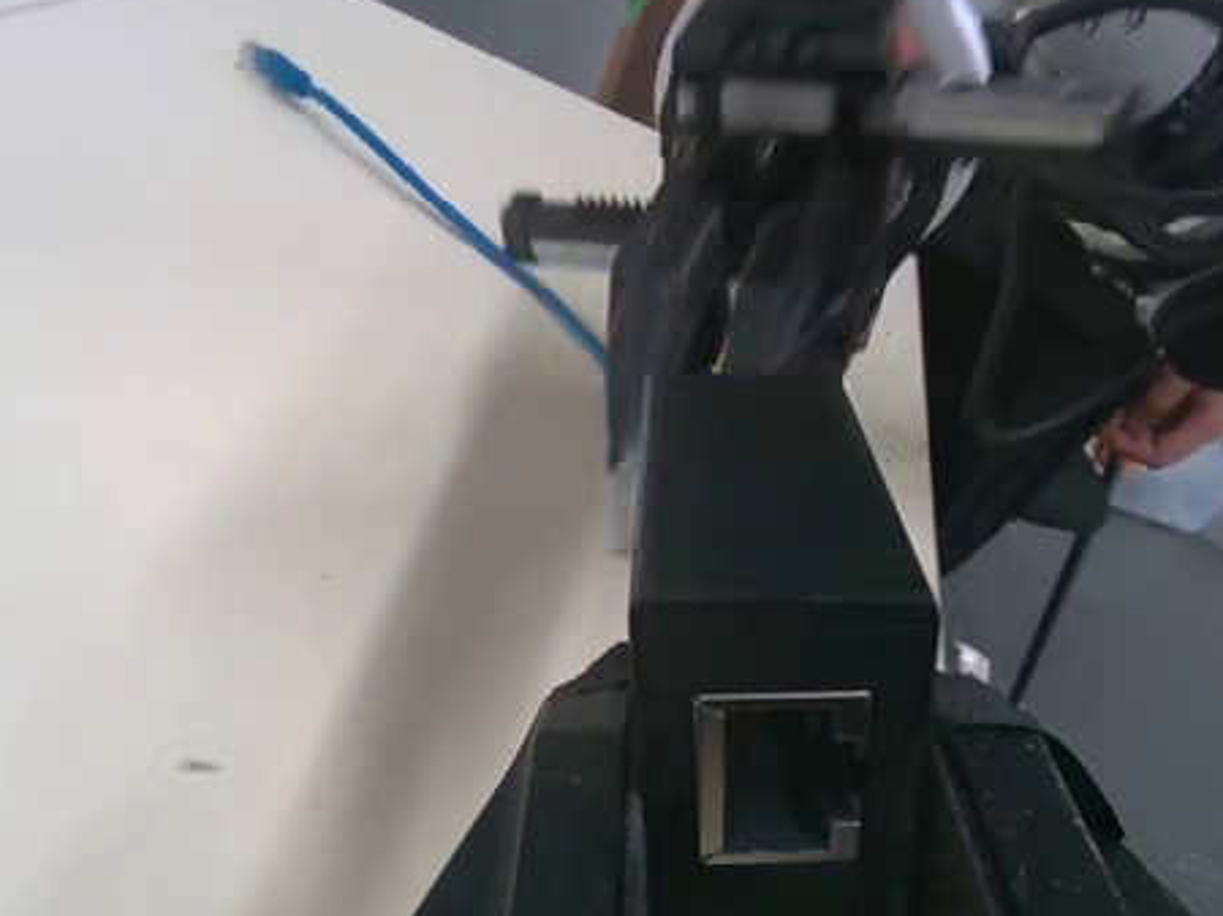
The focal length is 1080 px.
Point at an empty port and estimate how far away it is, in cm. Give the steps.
Position in the image: (778, 776)
Edges: (696, 780), (864, 775)
Apparent size = √((864 - 696)² + (780 - 775)²) = 168 px
True size ≈ 1.1 cm
Depth = focal length · true size / apparent size = 1080 · 1.1 / 168 = 7.1 cm
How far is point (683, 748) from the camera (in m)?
0.072
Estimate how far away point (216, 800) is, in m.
0.197
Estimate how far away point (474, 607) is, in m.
0.262
